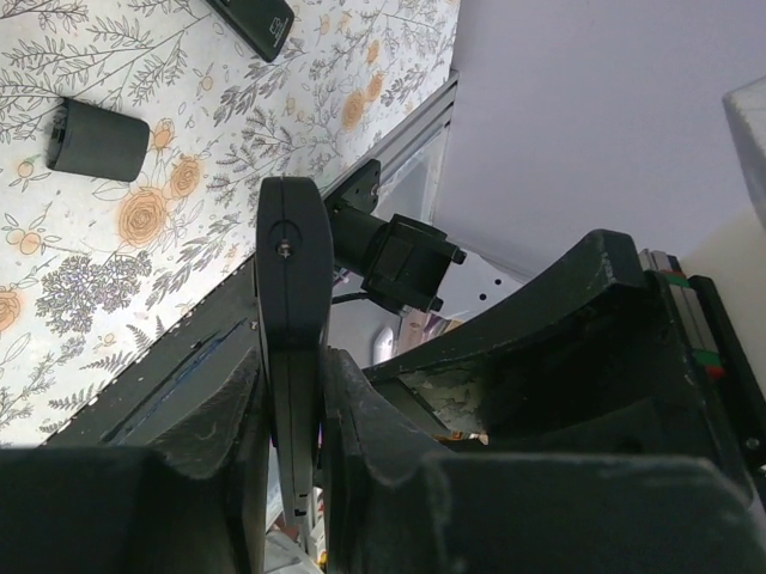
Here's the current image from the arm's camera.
How much does the small black cover @ (101, 138) measure along its longest side? Reply in plain English. Answer: Best guess, 0.056 m.
Edge to edge, how wide is the small black cover @ (101, 138)? Reply in plain English. Answer: 0.036 m or so.
For my depth test, please say which of the black remote control @ (260, 26) and the small black cover @ (101, 138) is the farther object. Reply in plain English. Answer: I think the black remote control.
